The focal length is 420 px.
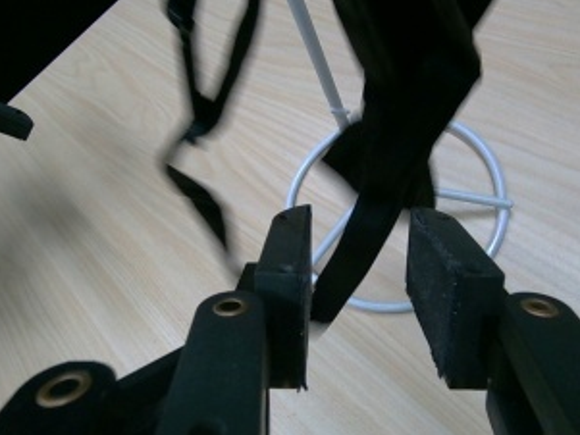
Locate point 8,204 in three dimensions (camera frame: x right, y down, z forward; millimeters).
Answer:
(-252, -11, 397)

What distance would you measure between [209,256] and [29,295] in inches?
6.09

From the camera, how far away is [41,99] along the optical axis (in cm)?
45.7

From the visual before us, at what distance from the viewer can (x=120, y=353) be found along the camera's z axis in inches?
11.11

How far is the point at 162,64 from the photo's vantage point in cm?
40.6

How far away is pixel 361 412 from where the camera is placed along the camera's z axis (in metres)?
0.212

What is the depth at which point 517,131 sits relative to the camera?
0.804ft

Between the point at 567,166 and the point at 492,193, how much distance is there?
4.4 centimetres

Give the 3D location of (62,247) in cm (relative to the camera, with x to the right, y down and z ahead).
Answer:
(-17.9, 2.4, 34.6)

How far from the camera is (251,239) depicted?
282 millimetres

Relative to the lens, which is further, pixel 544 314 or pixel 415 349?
pixel 415 349

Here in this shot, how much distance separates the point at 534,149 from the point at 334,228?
12.8 centimetres

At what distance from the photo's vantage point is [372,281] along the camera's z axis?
0.238 m

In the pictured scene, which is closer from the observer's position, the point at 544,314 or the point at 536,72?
the point at 544,314

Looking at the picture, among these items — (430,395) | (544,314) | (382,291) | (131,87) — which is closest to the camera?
(544,314)

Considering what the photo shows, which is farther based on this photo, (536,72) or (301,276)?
(536,72)

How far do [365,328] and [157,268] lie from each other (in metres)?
0.154

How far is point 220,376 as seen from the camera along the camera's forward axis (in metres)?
0.055

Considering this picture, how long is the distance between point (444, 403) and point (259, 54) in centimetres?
29.9

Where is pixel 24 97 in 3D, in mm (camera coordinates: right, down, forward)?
(-285, -130, 473)

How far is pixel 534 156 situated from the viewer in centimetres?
23.4

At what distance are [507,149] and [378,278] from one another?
111 mm

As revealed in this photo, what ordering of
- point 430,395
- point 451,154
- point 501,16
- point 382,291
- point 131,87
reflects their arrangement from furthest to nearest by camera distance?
point 131,87
point 501,16
point 451,154
point 382,291
point 430,395
